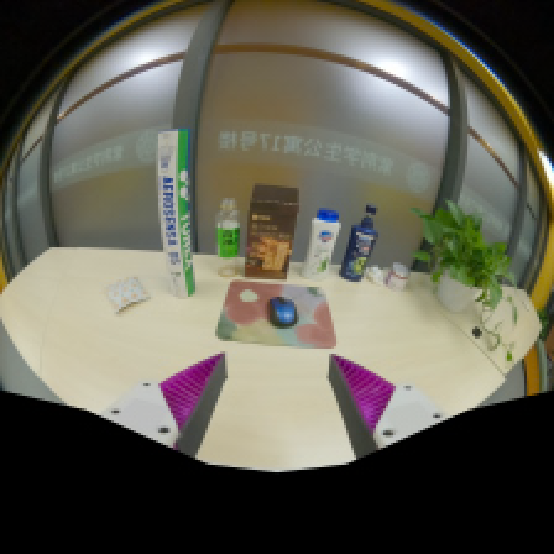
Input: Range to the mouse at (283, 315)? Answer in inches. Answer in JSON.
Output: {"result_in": 17.8}
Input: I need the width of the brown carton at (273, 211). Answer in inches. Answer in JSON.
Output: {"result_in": 4.3}
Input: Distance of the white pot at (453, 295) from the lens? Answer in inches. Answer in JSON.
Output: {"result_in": 21.3}
